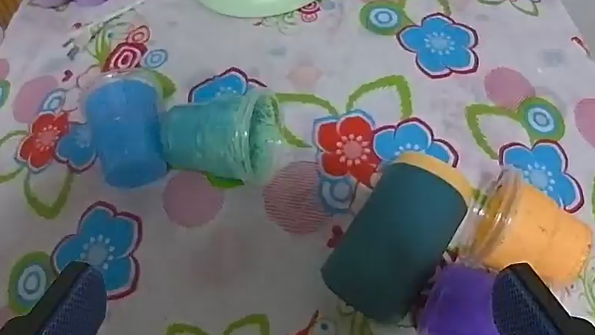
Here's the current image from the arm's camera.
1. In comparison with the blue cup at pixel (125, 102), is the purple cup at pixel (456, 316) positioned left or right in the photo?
right
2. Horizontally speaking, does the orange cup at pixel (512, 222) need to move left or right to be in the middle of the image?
left
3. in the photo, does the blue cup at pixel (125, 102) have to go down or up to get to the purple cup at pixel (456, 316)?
down
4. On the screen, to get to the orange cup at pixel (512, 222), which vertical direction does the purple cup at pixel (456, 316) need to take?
up
